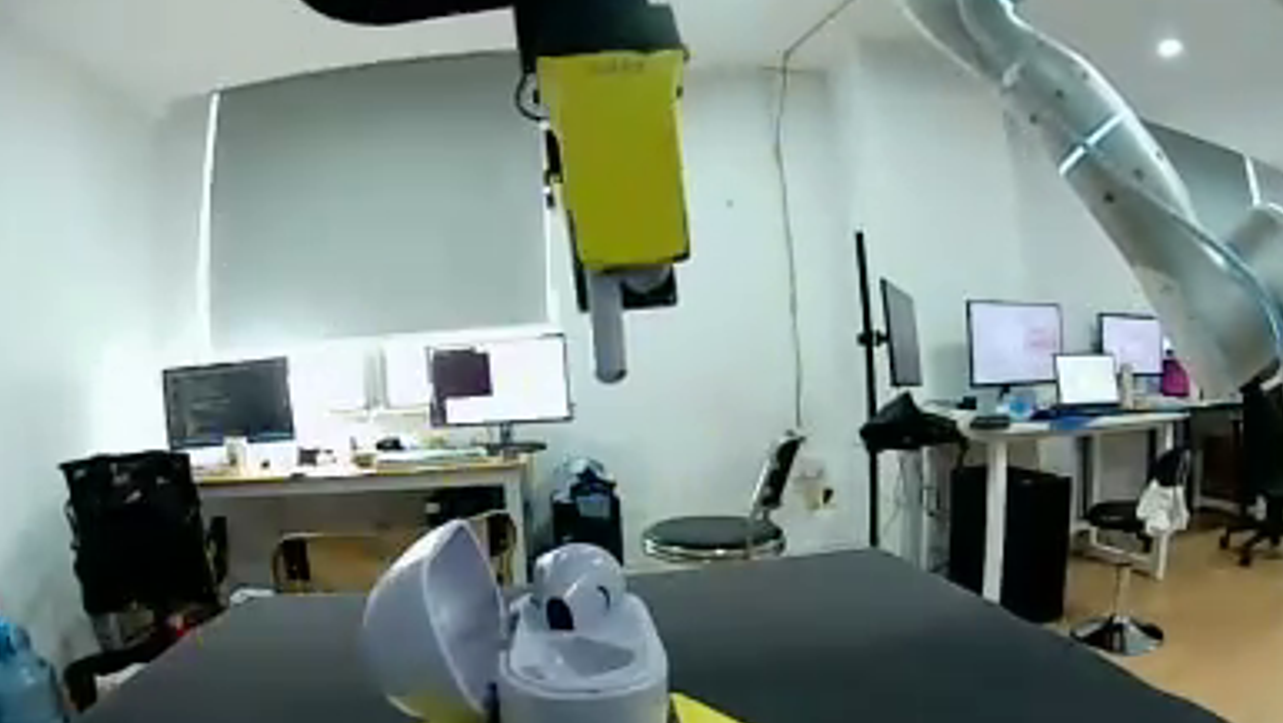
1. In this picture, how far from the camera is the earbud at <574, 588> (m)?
0.105 meters
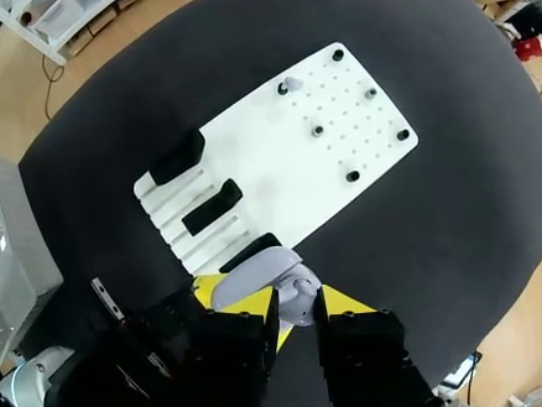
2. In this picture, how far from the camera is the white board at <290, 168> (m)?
0.268 meters
